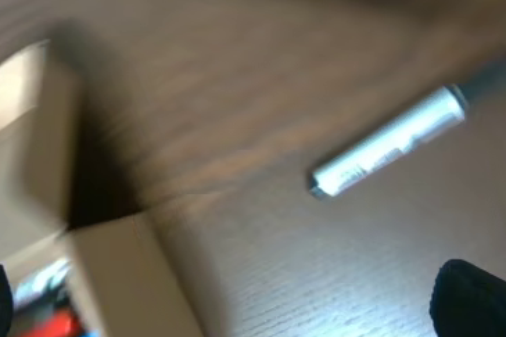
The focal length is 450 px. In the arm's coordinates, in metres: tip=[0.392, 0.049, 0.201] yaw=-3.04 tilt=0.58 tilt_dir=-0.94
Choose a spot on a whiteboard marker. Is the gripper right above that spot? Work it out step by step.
Whiteboard marker: pixel (437, 113)
Spot straight below the gripper: (318, 205)
Gap right in the picture: about 0.072 m
Gap up in the picture: about 0.059 m
Picture right, in the arm's axes = (cos(yaw), sin(yaw)) = (cos(-3.04), sin(-3.04)) = (-0.995, -0.101)
Picture up, in the arm's axes = (-sin(yaw), cos(yaw)) = (0.101, -0.995)
Move = gap right * picture right + gap up * picture up = 0.072 * (-0.995, -0.101) + 0.059 * (0.101, -0.995) = (-0.066, -0.066) m
Goal = tip + move = (0.392, 0.049) + (-0.066, -0.066) = (0.326, -0.017) m
Length of the move = sqrt((-0.066)^2 + (-0.066)^2) = 0.093 m
Lined up (within 0.02 m)? 0.093 >= 0.02, so no
